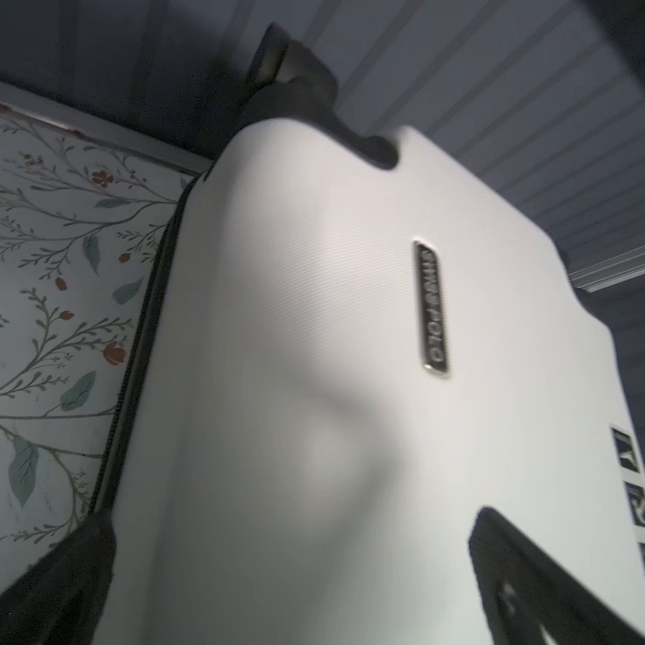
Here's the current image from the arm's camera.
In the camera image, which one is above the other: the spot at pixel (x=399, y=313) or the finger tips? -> the spot at pixel (x=399, y=313)
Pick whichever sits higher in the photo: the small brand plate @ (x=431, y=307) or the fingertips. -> the small brand plate @ (x=431, y=307)
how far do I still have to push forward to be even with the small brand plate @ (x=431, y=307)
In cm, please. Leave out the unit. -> 7.3
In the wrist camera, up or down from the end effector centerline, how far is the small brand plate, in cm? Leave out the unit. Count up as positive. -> +2.7
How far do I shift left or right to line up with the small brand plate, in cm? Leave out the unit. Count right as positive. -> +5.8
